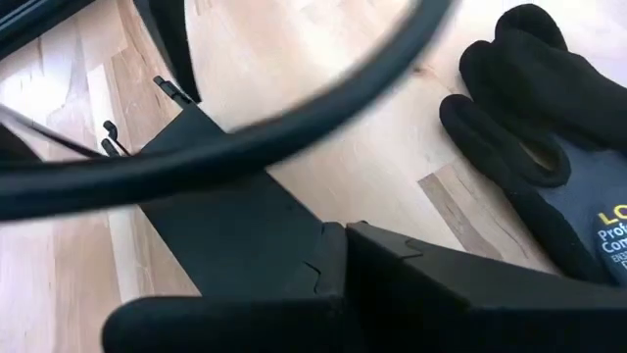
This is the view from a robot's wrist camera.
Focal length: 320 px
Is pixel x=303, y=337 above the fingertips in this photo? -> No
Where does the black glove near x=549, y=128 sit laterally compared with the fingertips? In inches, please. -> Right by 3.6 in
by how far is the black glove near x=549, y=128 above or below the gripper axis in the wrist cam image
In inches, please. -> Up by 1.1 in
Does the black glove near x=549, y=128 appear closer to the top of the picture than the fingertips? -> Yes
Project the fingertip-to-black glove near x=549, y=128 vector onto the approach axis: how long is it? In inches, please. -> 1.6 in
